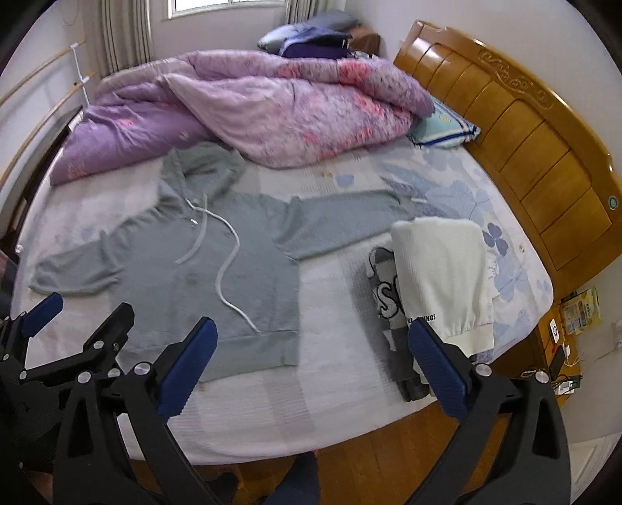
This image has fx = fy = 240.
[INFO] small pillow pixel: (443, 128)
[INFO] straight-line distance the crumpled purple quilt near (241, 113) to the spot at (466, 314): 812 millimetres.
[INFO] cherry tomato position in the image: Cherry tomato not found.
[INFO] folded white garment (x, y): (443, 280)
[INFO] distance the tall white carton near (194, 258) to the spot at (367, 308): No tall white carton in this image.
